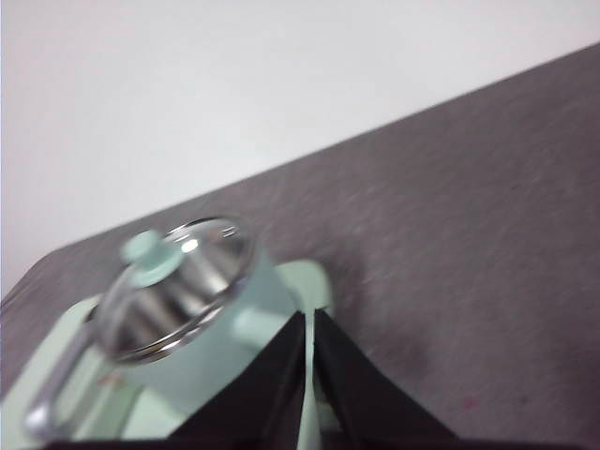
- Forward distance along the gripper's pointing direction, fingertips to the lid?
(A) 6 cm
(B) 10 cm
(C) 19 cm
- (C) 19 cm
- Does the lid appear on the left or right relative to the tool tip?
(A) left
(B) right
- (A) left
